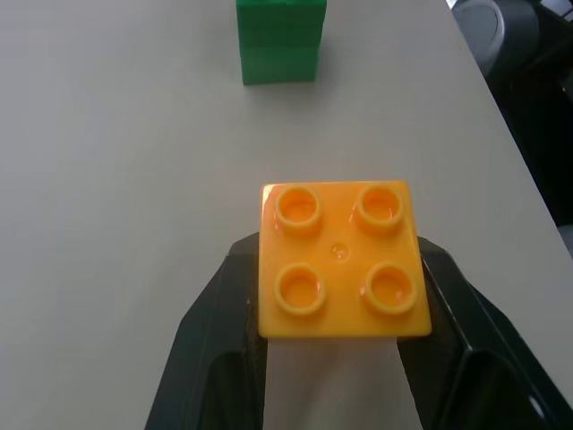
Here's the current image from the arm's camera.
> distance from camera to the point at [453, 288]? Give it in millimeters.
around 68 mm
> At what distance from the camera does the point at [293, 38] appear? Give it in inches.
around 5.2 in
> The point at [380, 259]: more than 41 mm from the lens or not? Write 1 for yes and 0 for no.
1
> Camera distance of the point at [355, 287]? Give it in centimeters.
around 7.0 cm
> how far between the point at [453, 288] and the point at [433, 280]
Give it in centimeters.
around 0.4 cm
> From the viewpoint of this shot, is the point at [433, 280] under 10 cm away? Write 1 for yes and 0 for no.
1
